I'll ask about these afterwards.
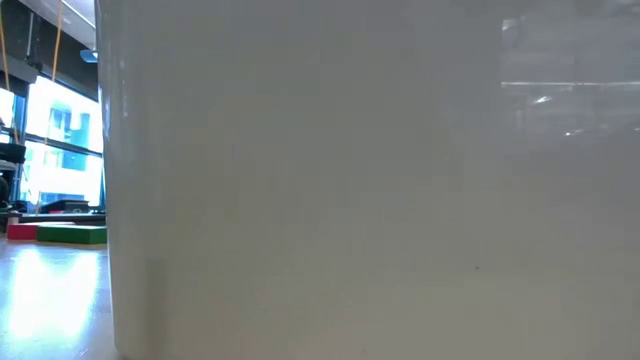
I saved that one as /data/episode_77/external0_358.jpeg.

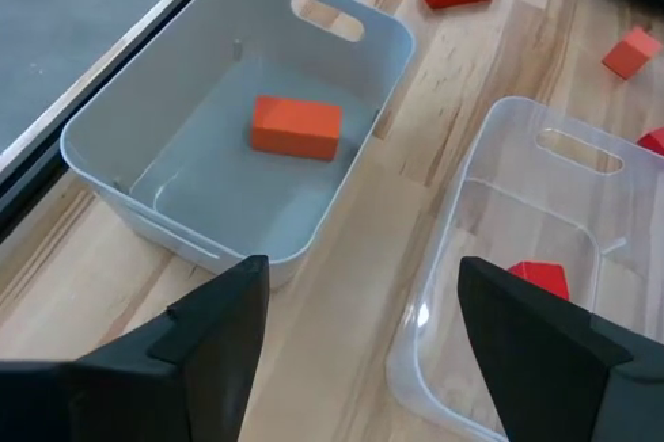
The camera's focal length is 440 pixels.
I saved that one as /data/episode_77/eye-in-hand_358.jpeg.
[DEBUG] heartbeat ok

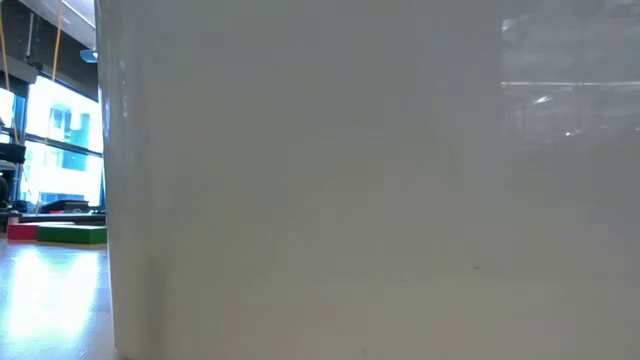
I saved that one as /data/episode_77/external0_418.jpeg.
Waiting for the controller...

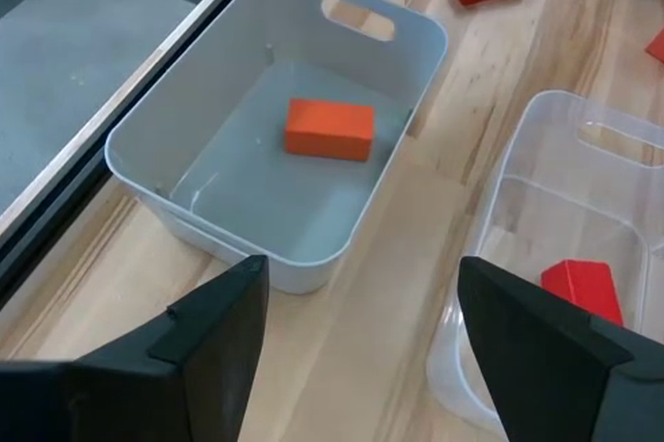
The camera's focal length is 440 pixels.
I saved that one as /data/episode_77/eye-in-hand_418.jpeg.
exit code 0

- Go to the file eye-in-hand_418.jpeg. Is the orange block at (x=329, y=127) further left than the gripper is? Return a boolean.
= True
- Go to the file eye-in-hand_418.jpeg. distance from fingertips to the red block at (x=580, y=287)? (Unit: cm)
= 21.0
